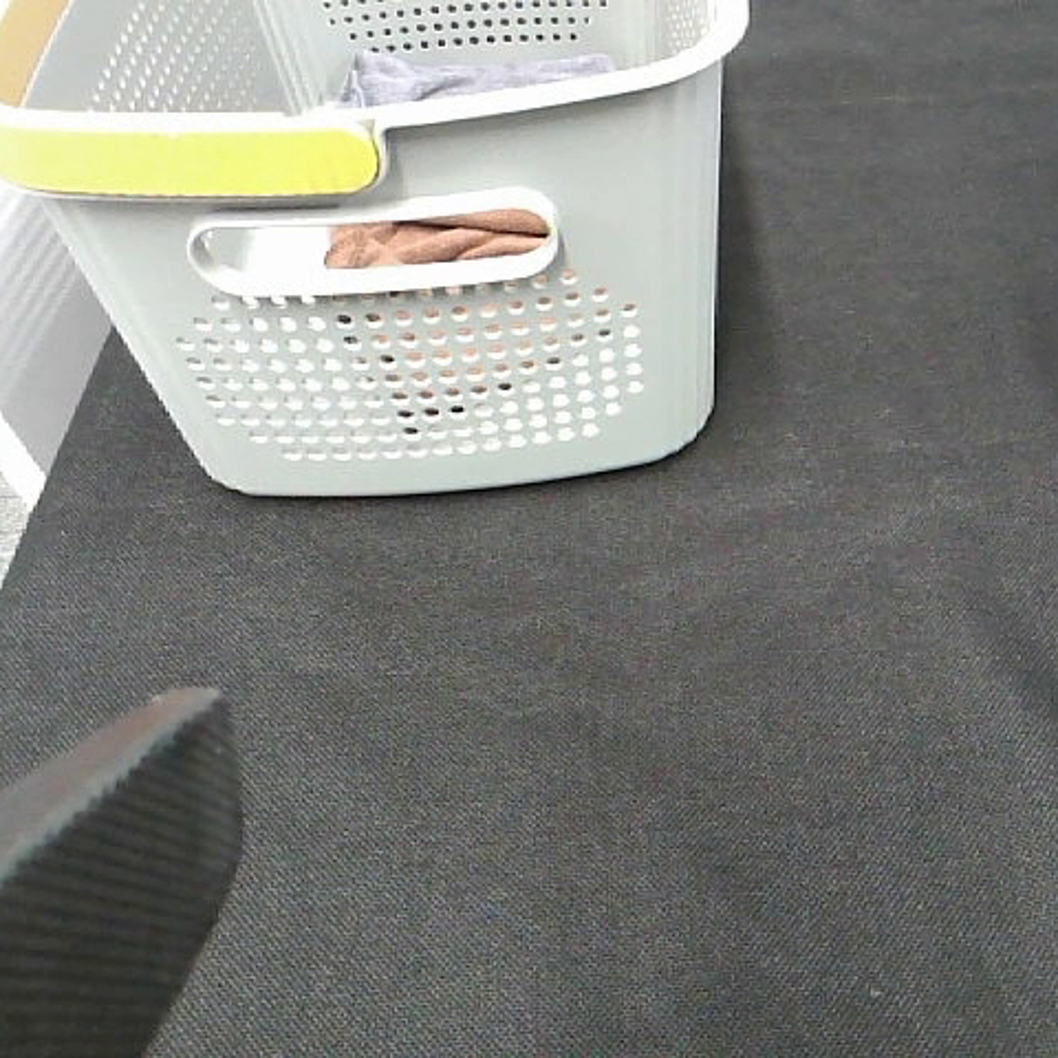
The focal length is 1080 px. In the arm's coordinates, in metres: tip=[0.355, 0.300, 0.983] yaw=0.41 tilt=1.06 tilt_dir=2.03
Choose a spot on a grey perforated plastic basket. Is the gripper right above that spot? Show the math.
Grey perforated plastic basket: at (459, 287)
Where the gripper would land: below the image
Offset right in the image ≈ -0.076 m
Offset up in the image ≈ 0.222 m
Image right, in the arm's axes = (cos(yaw), sin(yaw)) = (cos(0.41), sin(0.41)) = (0.917, 0.399)
Image up, in the arm's axes = (-sin(yaw), cos(yaw)) = (-0.399, 0.917)
Move = offset right · image right + offset up · image up = -0.076 · (0.917, 0.399) + 0.222 · (-0.399, 0.917) = (-0.158, 0.173) m
New position = tip + move = (0.355, 0.300) + (-0.158, 0.173) = (0.197, 0.473) m
Length of the move = √((-0.158)² + 0.173²) = 0.234 m
Lined up (within 0.02 m)? 0.234 ≥ 0.02, so no
